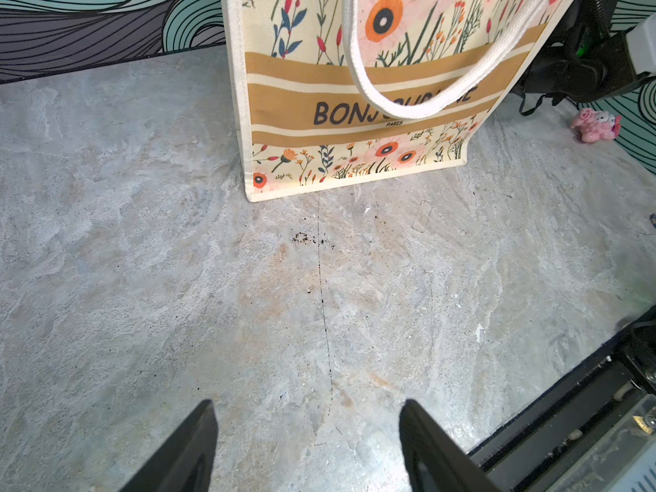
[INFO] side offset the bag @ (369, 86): 5.1 centimeters right.
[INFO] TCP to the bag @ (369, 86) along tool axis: 20.0 centimeters.
